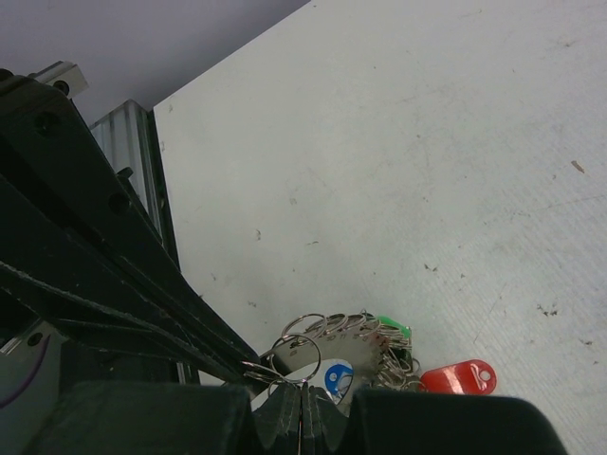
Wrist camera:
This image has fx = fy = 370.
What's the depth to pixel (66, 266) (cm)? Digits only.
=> 11.1
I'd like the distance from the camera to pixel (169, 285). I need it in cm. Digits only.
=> 12.6
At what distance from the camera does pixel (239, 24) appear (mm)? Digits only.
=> 545
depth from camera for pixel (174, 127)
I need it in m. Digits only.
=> 0.481
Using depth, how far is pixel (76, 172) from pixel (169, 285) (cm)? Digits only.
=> 4.6
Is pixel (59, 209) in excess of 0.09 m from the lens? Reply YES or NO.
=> YES.
